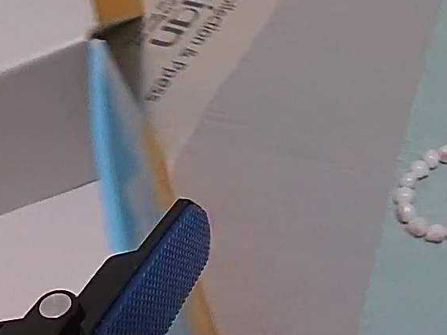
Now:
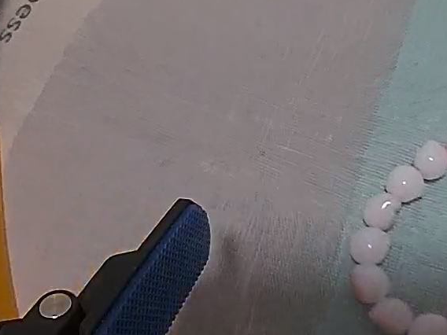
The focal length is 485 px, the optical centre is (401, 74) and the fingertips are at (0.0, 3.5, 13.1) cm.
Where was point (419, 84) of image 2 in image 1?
[425, 121]
